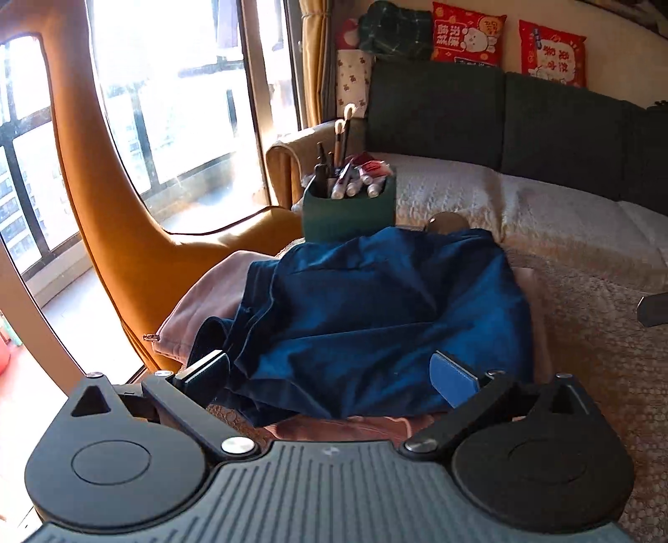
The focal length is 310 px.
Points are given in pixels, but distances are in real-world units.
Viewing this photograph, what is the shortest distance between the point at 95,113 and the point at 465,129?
1.28 m

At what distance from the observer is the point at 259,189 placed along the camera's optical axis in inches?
46.20

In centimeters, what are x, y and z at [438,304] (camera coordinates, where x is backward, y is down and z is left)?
(-31.8, 2.8, -11.3)

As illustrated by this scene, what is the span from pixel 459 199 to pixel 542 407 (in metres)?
0.90

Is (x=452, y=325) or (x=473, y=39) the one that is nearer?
(x=452, y=325)

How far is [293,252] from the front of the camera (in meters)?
0.39

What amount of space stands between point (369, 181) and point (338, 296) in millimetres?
199

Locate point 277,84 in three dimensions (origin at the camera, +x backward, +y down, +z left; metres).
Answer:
(-1.155, -0.828, 0.231)

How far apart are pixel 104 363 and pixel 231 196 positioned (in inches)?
35.39

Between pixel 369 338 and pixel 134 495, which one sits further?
pixel 369 338

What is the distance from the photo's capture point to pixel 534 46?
33.71 inches

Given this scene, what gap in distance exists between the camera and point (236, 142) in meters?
1.07

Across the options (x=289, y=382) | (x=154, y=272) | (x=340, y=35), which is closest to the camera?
(x=289, y=382)

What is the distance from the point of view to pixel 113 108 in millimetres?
616

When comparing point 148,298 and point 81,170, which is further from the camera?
point 148,298

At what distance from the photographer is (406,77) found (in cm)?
115.2

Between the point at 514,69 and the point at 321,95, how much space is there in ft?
2.99

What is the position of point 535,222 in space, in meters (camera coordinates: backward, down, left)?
(-0.733, -0.153, -0.573)

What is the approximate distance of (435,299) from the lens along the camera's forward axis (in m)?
0.32

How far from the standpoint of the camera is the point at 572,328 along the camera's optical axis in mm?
362

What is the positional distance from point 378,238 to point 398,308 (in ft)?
0.31

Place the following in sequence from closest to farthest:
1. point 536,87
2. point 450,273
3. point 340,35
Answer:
point 450,273 → point 536,87 → point 340,35

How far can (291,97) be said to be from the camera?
1278 millimetres
